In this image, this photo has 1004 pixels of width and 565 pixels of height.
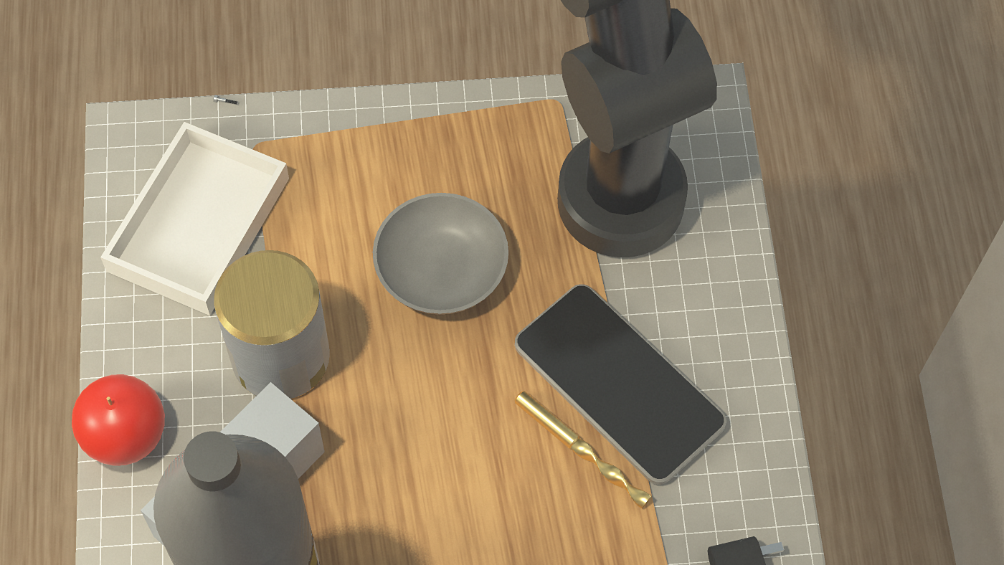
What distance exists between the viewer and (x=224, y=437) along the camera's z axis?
1024 millimetres

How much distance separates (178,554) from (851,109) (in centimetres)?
147.9

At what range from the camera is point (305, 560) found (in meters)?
1.143

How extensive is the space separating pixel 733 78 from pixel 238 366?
47.7 centimetres

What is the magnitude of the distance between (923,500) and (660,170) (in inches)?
35.54

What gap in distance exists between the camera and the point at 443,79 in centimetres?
236.2

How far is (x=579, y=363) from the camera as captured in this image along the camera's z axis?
1.377 m

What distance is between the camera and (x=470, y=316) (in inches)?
55.22

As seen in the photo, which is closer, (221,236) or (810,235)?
(221,236)

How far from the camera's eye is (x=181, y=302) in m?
1.403

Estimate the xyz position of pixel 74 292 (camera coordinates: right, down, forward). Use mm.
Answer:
(-519, 12, 2222)

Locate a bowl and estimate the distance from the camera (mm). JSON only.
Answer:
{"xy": [440, 253], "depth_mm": 1422}

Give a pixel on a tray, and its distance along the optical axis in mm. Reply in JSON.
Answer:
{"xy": [195, 216], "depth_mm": 1434}

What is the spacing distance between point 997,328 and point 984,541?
0.250 metres

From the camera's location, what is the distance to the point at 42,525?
209.1cm

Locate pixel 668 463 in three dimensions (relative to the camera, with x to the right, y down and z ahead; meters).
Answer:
(0.122, 0.133, 1.343)

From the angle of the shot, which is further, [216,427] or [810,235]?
[810,235]

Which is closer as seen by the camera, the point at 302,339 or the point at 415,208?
the point at 302,339

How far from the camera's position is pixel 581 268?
1.422 m
